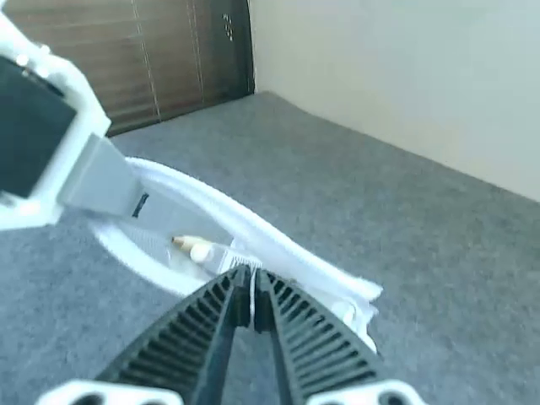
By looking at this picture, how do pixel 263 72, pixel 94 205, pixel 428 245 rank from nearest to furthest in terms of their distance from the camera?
pixel 94 205, pixel 428 245, pixel 263 72

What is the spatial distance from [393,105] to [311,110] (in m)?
0.172

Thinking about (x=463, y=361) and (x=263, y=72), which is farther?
(x=263, y=72)

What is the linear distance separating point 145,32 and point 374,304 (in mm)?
538

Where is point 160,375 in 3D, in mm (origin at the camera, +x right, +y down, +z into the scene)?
(-25, 37, 81)

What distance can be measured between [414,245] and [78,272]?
324 millimetres

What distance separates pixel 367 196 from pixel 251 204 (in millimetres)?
136

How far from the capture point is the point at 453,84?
0.451m

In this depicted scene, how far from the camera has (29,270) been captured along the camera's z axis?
0.366m

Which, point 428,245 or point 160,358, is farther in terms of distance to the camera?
point 428,245

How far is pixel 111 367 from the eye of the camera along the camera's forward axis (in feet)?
0.263

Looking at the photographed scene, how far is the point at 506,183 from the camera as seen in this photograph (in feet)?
1.477

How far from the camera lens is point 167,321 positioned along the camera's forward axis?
0.316 ft

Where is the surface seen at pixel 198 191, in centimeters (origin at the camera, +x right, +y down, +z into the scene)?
(-3.2, -0.4, 15.0)

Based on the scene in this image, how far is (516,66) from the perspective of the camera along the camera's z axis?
0.391 meters

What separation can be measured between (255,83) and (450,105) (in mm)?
420

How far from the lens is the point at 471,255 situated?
0.361 metres

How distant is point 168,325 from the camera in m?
0.095

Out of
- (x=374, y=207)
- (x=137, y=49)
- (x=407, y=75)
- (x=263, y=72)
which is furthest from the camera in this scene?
(x=263, y=72)

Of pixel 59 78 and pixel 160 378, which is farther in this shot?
pixel 59 78

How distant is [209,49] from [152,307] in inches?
20.10

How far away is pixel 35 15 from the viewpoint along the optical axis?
0.504m

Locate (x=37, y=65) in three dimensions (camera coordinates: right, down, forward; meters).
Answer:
(-0.061, -0.035, 0.096)
